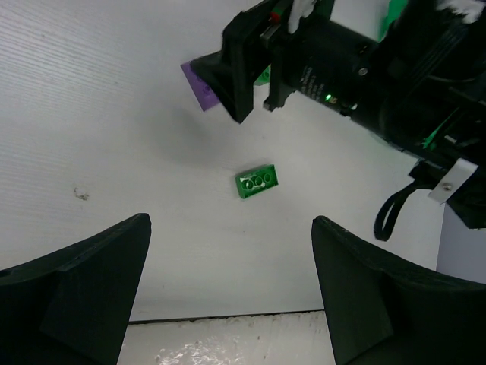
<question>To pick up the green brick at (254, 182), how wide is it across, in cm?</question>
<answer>3.4cm.</answer>
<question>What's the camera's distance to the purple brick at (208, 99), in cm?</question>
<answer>36.7cm.</answer>
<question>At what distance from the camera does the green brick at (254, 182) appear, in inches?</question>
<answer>16.4in.</answer>
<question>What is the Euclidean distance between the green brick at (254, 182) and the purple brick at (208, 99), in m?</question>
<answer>0.127m.</answer>
